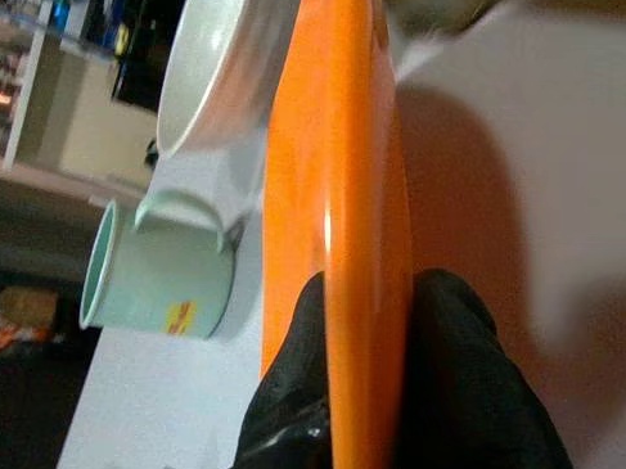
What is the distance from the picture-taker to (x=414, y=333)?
0.07 metres

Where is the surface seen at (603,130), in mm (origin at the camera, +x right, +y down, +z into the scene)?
(74, -26, 128)

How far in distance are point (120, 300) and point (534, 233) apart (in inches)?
9.43

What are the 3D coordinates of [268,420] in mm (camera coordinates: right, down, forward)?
(-6, 23, 64)

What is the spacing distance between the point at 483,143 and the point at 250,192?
0.21 metres

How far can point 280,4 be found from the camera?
0.23 meters

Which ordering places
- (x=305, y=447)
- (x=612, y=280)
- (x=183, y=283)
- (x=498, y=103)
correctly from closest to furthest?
(x=305, y=447), (x=612, y=280), (x=498, y=103), (x=183, y=283)

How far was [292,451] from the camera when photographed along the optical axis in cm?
6.0

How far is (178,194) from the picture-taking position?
32.2cm

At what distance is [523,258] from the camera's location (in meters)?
0.14

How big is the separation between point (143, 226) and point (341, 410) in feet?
0.94

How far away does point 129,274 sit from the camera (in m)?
0.30

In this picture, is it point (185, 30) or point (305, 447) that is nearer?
point (305, 447)

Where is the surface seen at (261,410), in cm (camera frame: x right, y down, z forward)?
(-0.7, 2.3, 6.6)

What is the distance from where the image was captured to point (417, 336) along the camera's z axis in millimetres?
71

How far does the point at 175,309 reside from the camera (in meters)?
0.32

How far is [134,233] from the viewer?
314 mm

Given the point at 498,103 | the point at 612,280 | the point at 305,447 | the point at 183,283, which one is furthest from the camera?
the point at 183,283

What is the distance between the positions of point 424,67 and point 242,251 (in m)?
0.18

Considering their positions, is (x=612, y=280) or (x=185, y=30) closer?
(x=612, y=280)

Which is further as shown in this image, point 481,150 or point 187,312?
point 187,312

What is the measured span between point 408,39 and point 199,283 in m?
0.19

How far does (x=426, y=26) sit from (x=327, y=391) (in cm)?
18.0
